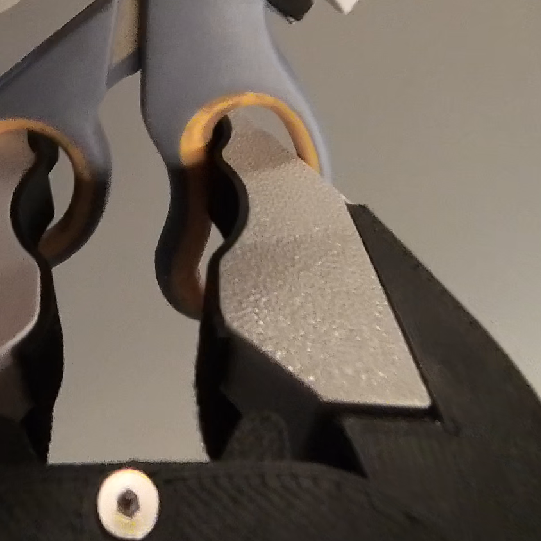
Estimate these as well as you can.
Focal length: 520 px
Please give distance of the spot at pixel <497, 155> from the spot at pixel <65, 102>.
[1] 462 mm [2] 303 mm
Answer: [1]
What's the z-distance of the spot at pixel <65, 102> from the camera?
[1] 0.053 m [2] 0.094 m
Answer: [2]
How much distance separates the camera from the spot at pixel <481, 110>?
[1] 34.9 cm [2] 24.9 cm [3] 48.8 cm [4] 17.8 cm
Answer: [3]
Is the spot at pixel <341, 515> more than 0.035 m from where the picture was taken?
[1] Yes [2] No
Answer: [1]
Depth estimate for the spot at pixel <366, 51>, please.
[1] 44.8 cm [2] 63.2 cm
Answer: [1]
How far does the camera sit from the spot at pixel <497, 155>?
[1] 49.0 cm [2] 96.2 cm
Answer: [1]
